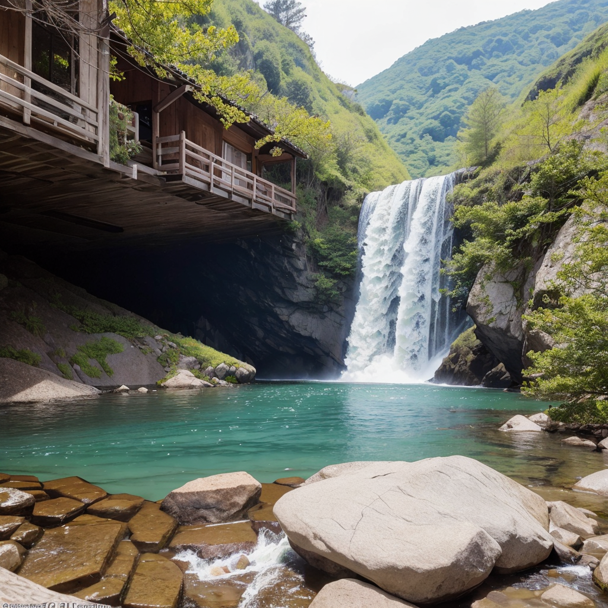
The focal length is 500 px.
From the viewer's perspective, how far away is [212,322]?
31.9m

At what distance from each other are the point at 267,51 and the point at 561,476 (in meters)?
49.7

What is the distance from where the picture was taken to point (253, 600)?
3.58 metres

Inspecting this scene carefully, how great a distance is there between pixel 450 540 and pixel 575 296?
32.7ft

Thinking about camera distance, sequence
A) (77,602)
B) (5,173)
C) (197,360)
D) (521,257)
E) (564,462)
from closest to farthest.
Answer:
(77,602) < (564,462) < (5,173) < (521,257) < (197,360)

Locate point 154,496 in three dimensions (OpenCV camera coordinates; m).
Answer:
(-1.68, 2.17, 5.64)

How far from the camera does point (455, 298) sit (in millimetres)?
24547

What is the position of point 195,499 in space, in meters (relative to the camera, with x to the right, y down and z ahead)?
(-1.08, 1.94, 4.97)

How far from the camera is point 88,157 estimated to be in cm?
1168

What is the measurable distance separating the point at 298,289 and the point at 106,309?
9972 mm

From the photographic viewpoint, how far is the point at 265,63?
4753cm

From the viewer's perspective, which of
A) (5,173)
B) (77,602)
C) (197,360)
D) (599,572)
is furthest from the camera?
(197,360)

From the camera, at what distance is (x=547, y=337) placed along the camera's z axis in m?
12.3

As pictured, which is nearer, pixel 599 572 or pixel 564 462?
pixel 599 572

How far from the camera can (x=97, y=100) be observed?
12.1 meters

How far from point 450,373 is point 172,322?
1843 centimetres

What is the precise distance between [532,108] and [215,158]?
57.0 feet

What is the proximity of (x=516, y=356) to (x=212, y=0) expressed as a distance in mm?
13733

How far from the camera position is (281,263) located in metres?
26.4

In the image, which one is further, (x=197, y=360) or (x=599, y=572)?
(x=197, y=360)

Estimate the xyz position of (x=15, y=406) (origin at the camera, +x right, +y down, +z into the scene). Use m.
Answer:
(-7.23, 2.57, 12.58)

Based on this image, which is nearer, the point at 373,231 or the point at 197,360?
the point at 197,360

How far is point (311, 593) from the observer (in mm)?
3662
